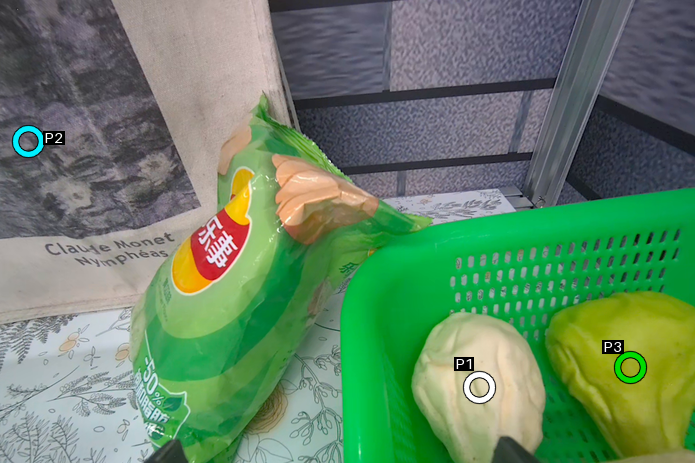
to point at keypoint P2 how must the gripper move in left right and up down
left by 20.1 cm; up by 7.1 cm
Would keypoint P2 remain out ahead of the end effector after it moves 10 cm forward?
yes
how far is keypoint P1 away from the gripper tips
8.1 cm
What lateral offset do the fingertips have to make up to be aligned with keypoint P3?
right by 14.2 cm
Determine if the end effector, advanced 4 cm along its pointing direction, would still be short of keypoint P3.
yes
